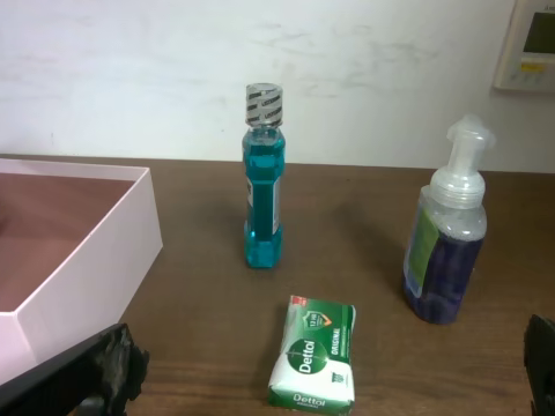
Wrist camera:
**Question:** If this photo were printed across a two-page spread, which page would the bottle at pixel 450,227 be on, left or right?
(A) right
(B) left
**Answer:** A

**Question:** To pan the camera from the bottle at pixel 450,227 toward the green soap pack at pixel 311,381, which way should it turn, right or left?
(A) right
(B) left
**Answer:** B

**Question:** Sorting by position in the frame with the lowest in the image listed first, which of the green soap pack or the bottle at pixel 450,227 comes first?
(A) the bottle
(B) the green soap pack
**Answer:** B

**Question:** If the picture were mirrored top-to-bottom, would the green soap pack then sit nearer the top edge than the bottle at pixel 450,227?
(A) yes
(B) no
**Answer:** A

